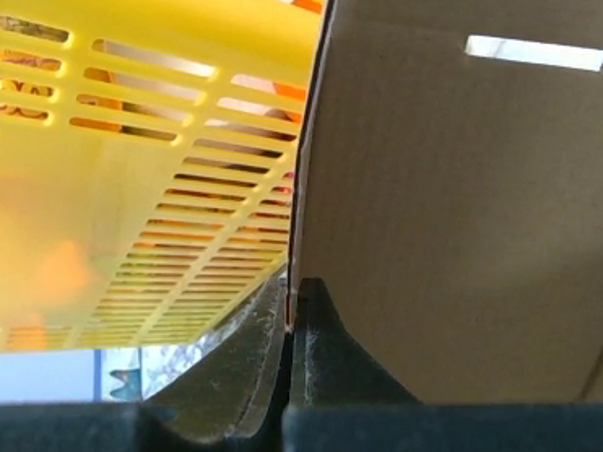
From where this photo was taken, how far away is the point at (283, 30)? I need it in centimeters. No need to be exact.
~22 cm

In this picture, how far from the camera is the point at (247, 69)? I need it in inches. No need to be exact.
~9 in

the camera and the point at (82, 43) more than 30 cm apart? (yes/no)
no

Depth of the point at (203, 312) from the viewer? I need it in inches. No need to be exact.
~19 in

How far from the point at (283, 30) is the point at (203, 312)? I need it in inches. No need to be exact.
~12 in

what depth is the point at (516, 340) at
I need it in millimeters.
~166 mm

